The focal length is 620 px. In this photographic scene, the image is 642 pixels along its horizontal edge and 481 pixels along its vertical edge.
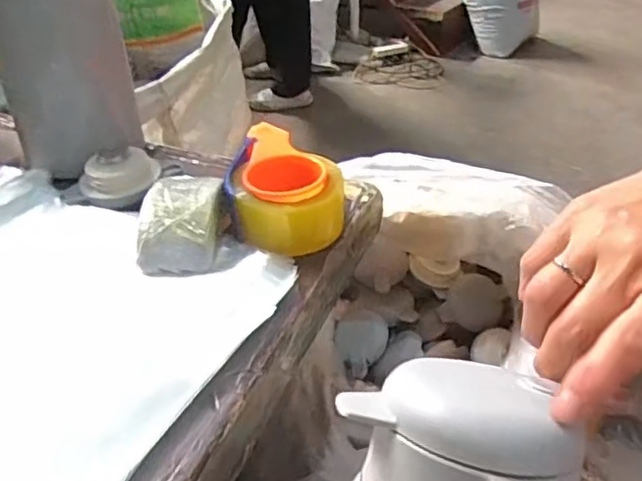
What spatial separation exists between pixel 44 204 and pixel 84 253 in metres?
0.094

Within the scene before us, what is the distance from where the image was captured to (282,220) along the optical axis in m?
0.565

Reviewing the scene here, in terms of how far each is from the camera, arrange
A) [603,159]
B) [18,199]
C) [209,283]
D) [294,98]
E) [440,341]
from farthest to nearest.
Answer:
[294,98], [603,159], [440,341], [18,199], [209,283]

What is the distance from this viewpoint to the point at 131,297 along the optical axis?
1.744ft

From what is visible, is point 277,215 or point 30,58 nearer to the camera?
point 277,215

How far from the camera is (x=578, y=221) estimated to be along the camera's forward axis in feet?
0.948

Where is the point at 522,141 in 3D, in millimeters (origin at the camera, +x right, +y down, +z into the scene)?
(722, -356, 2223)

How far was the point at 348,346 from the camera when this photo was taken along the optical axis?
880 millimetres

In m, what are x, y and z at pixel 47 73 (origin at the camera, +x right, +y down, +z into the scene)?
(-0.298, -0.182, 0.673)

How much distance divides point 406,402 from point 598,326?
3.49 inches

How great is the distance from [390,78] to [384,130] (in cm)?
35.8

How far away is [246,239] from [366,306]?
37.8 centimetres

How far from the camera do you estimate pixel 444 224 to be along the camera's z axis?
2.467 ft

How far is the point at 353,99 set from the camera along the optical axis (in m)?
2.729

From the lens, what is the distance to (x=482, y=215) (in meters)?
0.770

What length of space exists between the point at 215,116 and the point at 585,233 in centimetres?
87.2

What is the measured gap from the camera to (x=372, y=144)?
2656 mm

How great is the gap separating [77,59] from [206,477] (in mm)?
492

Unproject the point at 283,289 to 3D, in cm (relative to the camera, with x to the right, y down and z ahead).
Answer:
(-3.2, 4.2, 52.7)

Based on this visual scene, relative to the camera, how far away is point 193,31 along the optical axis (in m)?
1.364

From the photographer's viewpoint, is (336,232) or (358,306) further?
(358,306)

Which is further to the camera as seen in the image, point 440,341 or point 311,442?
point 440,341

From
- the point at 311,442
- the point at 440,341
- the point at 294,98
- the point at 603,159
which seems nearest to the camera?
the point at 311,442
